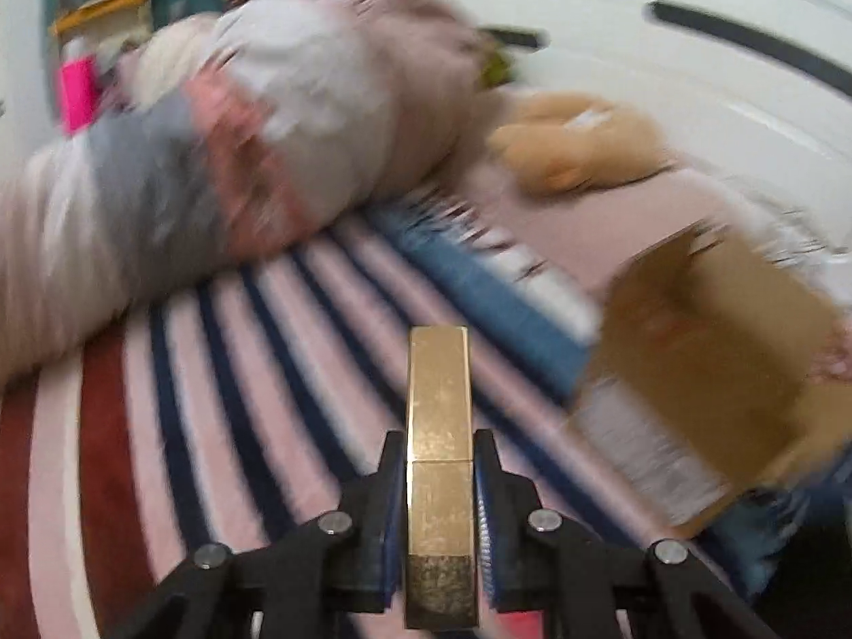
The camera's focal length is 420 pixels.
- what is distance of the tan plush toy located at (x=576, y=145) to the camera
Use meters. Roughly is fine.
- Around 0.51 m.
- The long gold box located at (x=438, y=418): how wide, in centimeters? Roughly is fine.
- About 2 cm across.
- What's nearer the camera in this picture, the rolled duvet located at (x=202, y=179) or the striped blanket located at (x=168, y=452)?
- The striped blanket is the nearer one.
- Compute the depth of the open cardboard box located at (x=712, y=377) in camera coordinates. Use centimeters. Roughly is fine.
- About 19 cm from the camera.
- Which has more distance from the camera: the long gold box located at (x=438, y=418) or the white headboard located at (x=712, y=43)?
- The white headboard is further.
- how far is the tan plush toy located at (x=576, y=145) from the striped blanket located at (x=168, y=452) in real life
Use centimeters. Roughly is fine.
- Around 61 cm.
